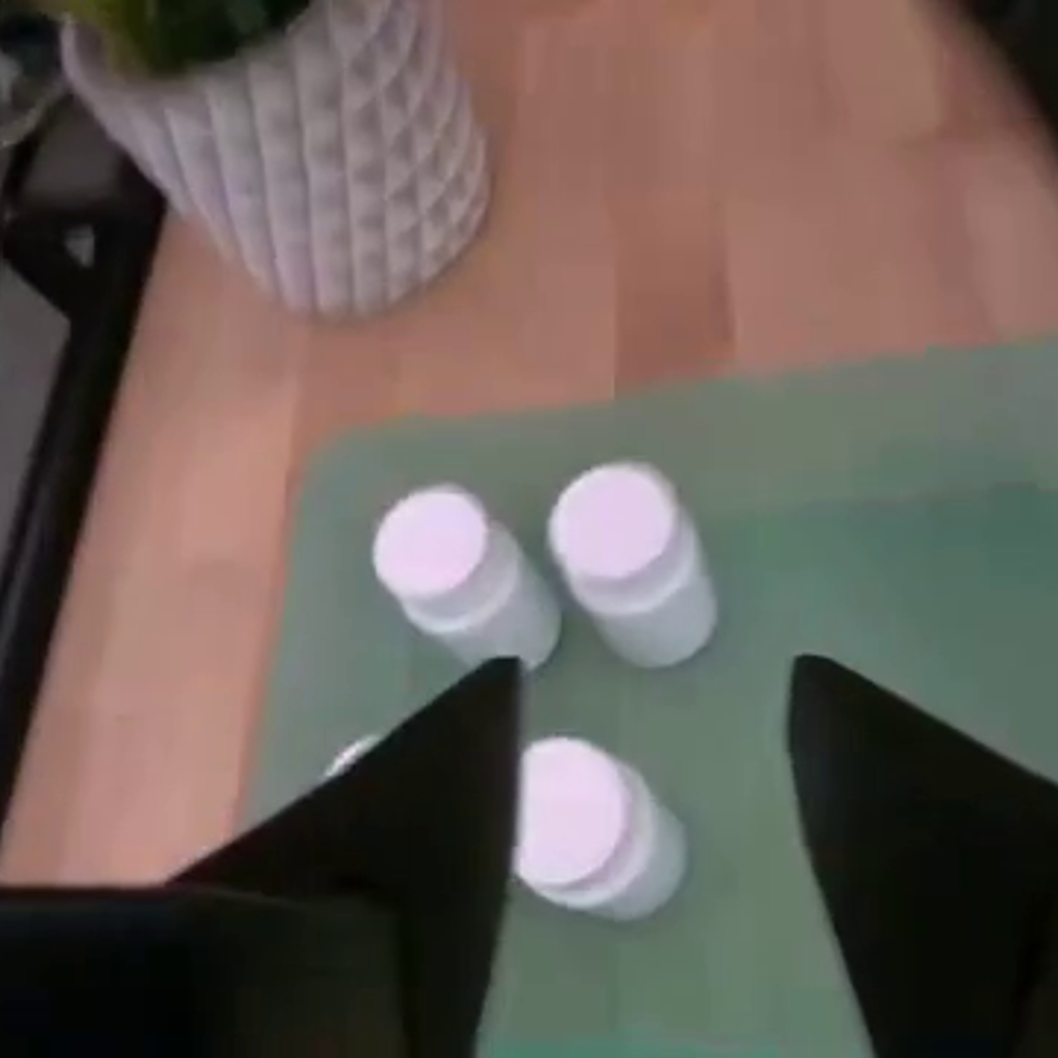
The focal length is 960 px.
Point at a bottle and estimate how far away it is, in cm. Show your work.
Location: (621, 539)
Endpoints: (575, 595), (696, 535)
Apparent span = √((696 − 575)² + (595 − 535)²) = 135 px
Real span ≈ 3.8 cm
Depth = focal length × real span / apparent span = 960 × 3.8 / 135 = 27.0 cm
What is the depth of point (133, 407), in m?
0.444
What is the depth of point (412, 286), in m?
0.414
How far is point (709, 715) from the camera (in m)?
0.301
